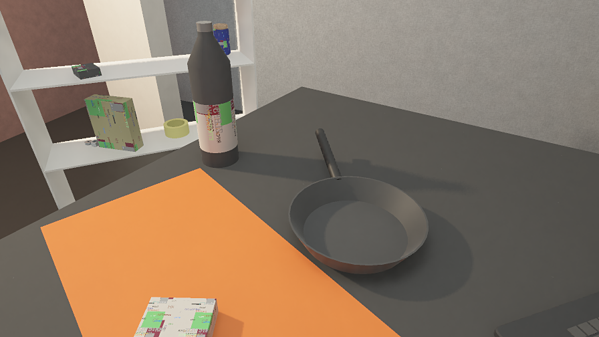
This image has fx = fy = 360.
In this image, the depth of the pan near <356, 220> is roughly 67.9cm.
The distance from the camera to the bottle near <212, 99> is 75.3cm.
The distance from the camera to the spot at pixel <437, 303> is 52.8cm.
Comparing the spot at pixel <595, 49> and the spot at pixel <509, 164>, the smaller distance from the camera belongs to the spot at pixel <509, 164>.
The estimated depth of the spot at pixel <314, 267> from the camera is 58.5cm.
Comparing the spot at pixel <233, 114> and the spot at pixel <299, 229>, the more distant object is the spot at pixel <233, 114>.
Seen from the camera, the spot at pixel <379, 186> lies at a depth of 71.7cm.
